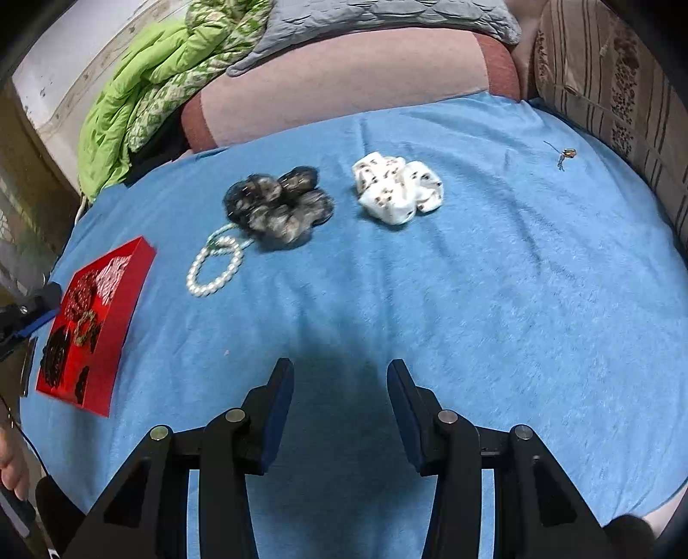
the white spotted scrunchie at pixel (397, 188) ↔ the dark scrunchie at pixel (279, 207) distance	10 centimetres.
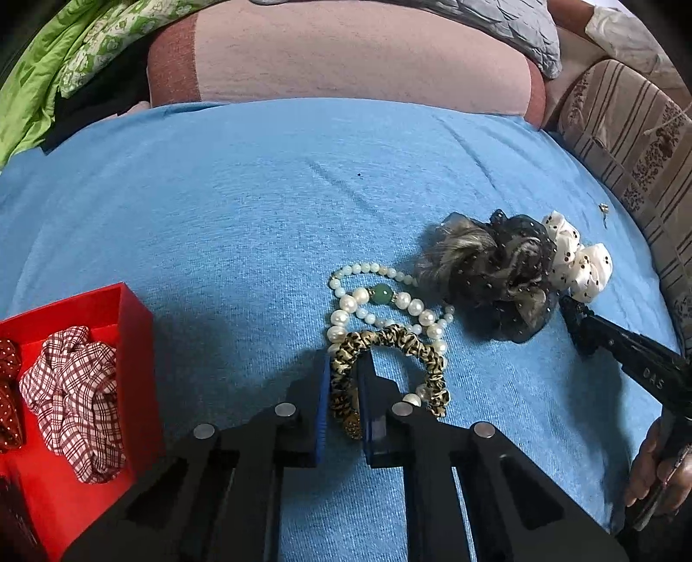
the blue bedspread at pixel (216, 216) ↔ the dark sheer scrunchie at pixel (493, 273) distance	17 centimetres.
